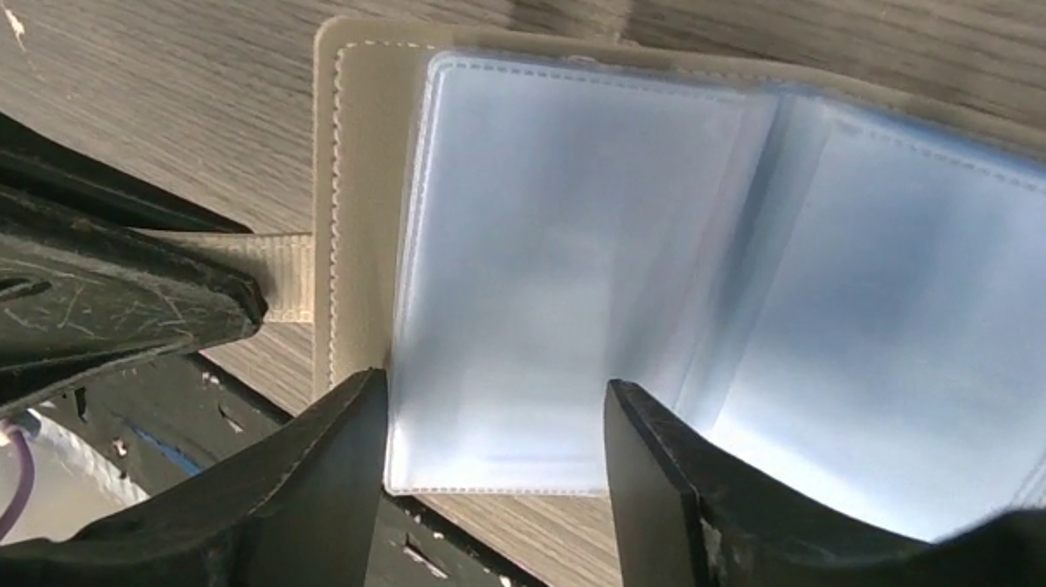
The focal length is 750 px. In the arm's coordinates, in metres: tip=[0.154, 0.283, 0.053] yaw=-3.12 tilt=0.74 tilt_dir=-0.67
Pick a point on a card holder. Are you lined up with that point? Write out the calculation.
Card holder: at (896, 303)
Where the gripper would land if lowered straight down: (489, 395)
Gap right in the image ≈ 0.064 m
Gap up in the image ≈ 0.026 m
Image right, in the arm's axes = (cos(yaw), sin(yaw)) = (cos(-3.12), sin(-3.12)) = (-1.000, -0.022)
Image up, in the arm's axes = (-sin(yaw), cos(yaw)) = (0.022, -1.000)
Move = gap right × image right + gap up × image up = 0.064 × (-1.000, -0.022) + 0.026 × (0.022, -1.000) = (-0.063, -0.027) m
New position = tip + move = (0.154, 0.283) + (-0.063, -0.027) = (0.091, 0.256) m
Distance to move = √((-0.063)² + (-0.027)²) = 0.069 m
Lined up (within 0.02 m)? 0.069 ≥ 0.02, so no
